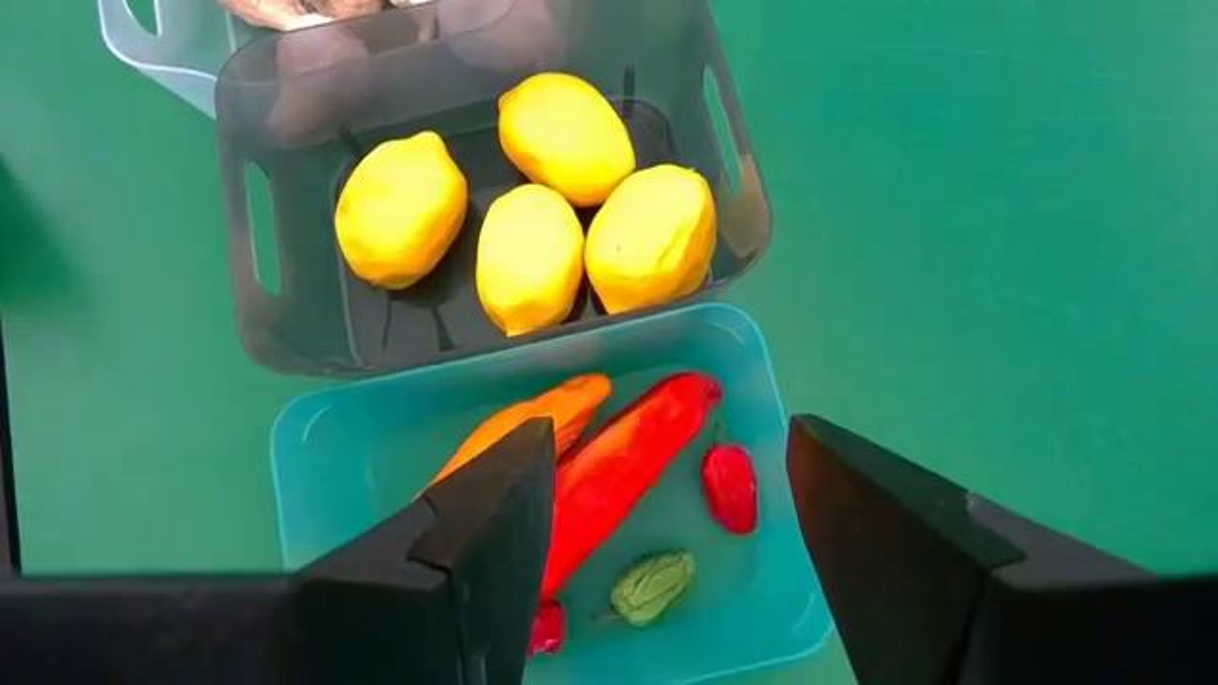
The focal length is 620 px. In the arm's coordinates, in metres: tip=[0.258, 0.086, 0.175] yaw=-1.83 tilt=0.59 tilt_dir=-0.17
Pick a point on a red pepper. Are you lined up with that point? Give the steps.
Red pepper: pixel (611, 472)
Going straight down, the gripper lands at: (657, 474)
Gap right in the image ≈ -0.019 m
Gap up in the image ≈ 0.000 m
Image right, in the arm's axes = (cos(yaw), sin(yaw)) = (cos(-1.83), sin(-1.83)) = (-0.256, -0.967)
Image up, in the arm's axes = (-sin(yaw), cos(yaw)) = (0.967, -0.256)
Move = gap right · image right + gap up · image up = -0.019 · (-0.256, -0.967) + 0.000 · (0.967, -0.256) = (0.005, 0.018) m
Target = tip + move = (0.258, 0.086) + (0.005, 0.018) = (0.263, 0.104) m
Distance to move = √(0.005² + 0.018²) = 0.019 m
Lined up (within 0.02 m)? 0.019 < 0.02, so yes
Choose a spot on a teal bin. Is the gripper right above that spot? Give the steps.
Teal bin: pixel (366, 438)
Going straight down, the gripper lands at: (657, 474)
Gap right in the image ≈ -0.134 m
Gap up in the image ≈ 0.016 m
Image right, in the arm's axes = (cos(yaw), sin(yaw)) = (cos(-1.83), sin(-1.83)) = (-0.256, -0.967)
Image up, in the arm's axes = (-sin(yaw), cos(yaw)) = (0.967, -0.256)
Move = gap right · image right + gap up · image up = -0.134 · (-0.256, -0.967) + 0.016 · (0.967, -0.256) = (0.050, 0.125) m
Target = tip + move = (0.258, 0.086) + (0.050, 0.125) = (0.308, 0.211) m
Distance to move = √(0.050² + 0.125²) = 0.135 m
Lined up (within 0.02 m)? 0.135 ≥ 0.02, so no
